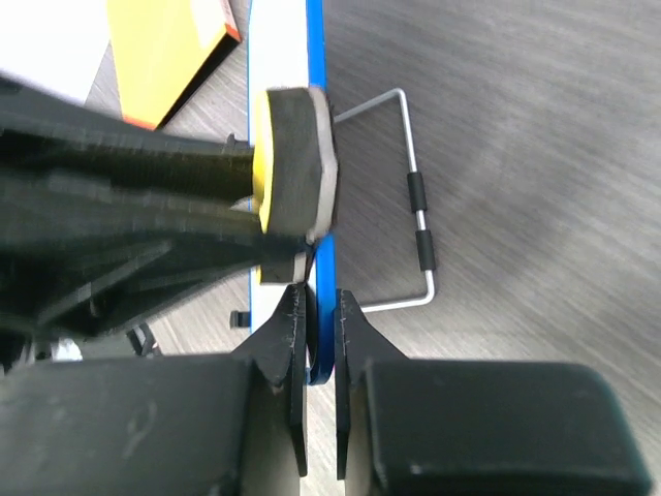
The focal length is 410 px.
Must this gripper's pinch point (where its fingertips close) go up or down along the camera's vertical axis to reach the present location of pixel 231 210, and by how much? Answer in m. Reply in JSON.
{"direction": "up", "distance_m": 0.028}

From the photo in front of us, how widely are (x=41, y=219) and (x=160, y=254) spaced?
2.9 centimetres

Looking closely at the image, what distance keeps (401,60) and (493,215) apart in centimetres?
13.7

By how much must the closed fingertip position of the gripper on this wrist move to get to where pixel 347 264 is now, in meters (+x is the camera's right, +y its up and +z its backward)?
(0.014, 0.006, -0.153)

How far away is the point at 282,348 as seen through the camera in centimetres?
8.7

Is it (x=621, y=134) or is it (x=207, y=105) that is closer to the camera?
(x=621, y=134)

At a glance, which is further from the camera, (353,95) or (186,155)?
(353,95)

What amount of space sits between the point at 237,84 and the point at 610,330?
380 mm

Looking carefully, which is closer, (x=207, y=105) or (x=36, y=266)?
(x=36, y=266)

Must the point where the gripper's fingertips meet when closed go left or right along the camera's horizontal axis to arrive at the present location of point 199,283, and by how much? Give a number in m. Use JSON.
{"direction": "left", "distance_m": 0.041}

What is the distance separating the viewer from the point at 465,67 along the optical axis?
264 mm

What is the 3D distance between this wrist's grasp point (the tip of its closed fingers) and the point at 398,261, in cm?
13.7

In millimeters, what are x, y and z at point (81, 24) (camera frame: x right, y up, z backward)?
(-404, 359, -643)

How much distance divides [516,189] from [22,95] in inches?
9.05

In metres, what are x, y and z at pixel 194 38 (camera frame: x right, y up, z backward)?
(-0.150, 0.228, -0.437)

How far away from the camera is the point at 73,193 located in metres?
0.095

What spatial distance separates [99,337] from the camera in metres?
0.132

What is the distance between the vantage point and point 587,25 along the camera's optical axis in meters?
0.223

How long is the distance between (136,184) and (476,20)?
0.823 feet

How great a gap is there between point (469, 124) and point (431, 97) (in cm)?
3.6

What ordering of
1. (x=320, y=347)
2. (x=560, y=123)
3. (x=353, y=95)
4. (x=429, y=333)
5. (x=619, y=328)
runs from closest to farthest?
(x=320, y=347), (x=619, y=328), (x=560, y=123), (x=429, y=333), (x=353, y=95)

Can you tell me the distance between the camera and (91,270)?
115 millimetres

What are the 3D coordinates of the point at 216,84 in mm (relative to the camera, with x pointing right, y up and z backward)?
(-125, 177, -436)

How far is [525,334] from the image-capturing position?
22.4cm

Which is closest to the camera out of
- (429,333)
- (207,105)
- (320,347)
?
(320,347)

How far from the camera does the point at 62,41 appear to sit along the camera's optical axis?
0.644 meters

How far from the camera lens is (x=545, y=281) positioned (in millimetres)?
221
